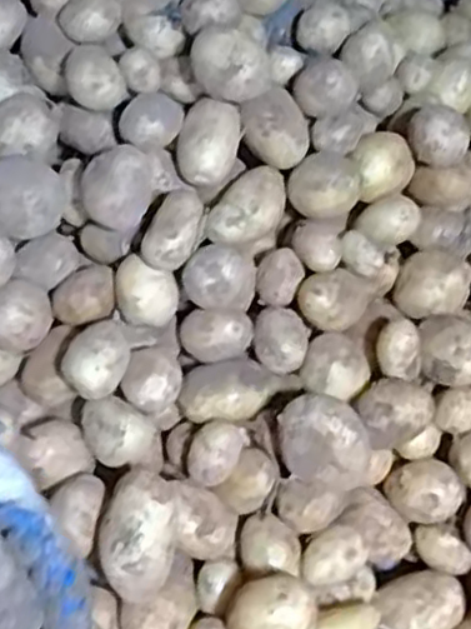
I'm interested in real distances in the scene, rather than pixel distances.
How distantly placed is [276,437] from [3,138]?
269 mm

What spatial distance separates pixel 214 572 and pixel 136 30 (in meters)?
0.354

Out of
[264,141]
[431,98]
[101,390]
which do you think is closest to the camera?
[101,390]

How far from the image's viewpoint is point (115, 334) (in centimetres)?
50.3

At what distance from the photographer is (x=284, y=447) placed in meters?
0.495

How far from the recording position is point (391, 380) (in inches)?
20.69

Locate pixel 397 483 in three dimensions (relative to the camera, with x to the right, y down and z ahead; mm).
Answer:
(100, 102, 527)

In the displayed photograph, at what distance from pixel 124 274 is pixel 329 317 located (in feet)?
0.438

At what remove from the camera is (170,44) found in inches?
21.87

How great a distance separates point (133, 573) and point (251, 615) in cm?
6.8

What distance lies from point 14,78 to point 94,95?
86mm

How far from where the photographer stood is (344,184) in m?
0.539

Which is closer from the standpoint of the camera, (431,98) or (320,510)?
(320,510)

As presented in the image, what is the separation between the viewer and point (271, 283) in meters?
0.536

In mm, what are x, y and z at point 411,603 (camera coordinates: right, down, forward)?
(104, 169, 517)

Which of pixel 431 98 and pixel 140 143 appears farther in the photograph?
pixel 431 98

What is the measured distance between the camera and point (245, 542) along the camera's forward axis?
1.670ft

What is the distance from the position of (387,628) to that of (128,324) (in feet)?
0.778

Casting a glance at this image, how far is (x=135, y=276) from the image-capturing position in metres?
0.511

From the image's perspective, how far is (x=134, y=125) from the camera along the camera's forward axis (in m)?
0.511

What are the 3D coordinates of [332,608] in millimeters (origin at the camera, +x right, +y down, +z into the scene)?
(54, 164, 489)

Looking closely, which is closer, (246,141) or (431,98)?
(246,141)

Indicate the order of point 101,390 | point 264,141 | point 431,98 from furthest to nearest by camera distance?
point 431,98 → point 264,141 → point 101,390
